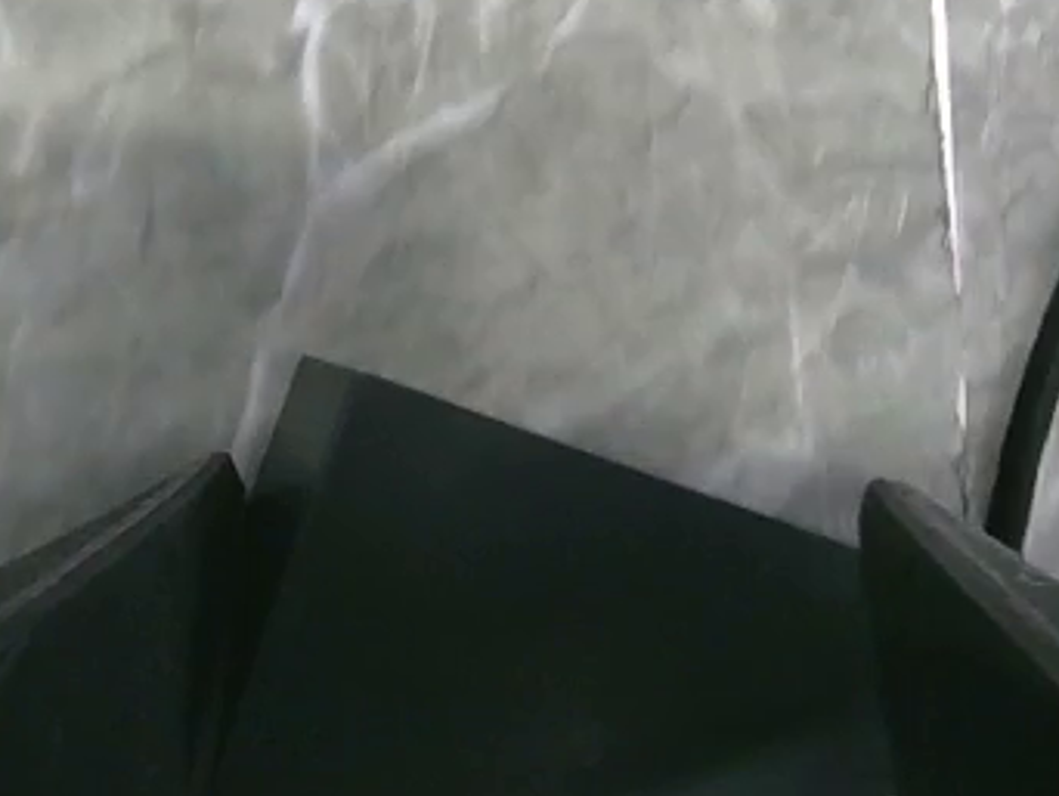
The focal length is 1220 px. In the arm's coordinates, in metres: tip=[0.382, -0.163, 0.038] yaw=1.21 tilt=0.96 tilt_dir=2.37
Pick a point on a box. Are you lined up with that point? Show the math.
Box: pixel (546, 785)
Spot straight below the gripper: (549, 501)
Gap right in the image ≈ 0.001 m
Gap up in the image ≈ -0.036 m
Image right, in the arm's axes = (cos(yaw), sin(yaw)) = (cos(1.21), sin(1.21)) = (0.353, 0.936)
Image up, in the arm's axes = (-sin(yaw), cos(yaw)) = (-0.936, 0.353)
Move = gap right × image right + gap up × image up = 0.001 × (0.353, 0.936) + (-0.036) × (-0.936, 0.353) = (0.034, -0.012) m
Goal = tip + move = (0.382, -0.163) + (0.034, -0.012) = (0.416, -0.175) m
Length of the move = √(0.034² + (-0.012)²) = 0.036 m
Lined up (within 0.02 m)? 0.036 ≥ 0.02, so no
